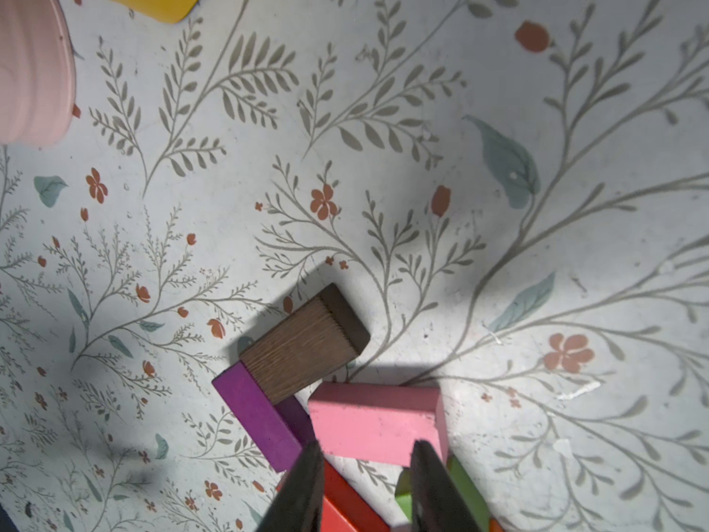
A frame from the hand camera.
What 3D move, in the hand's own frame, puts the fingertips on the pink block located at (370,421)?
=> 0.1 cm left, 2.0 cm down, 3.0 cm forward.
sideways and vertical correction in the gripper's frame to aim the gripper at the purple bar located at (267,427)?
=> 5.4 cm left, 4.8 cm down.
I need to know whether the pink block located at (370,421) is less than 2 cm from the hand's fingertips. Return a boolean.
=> False
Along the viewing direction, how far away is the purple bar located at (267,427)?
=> ~16.1 cm.
